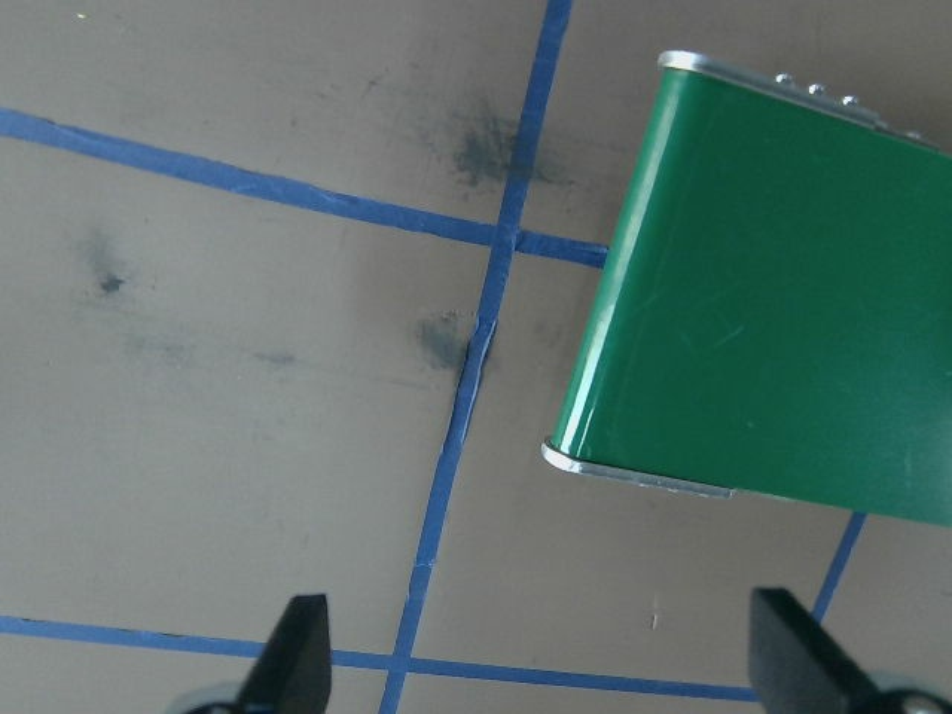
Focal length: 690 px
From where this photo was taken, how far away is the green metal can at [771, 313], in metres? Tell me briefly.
Maybe 0.274 m.
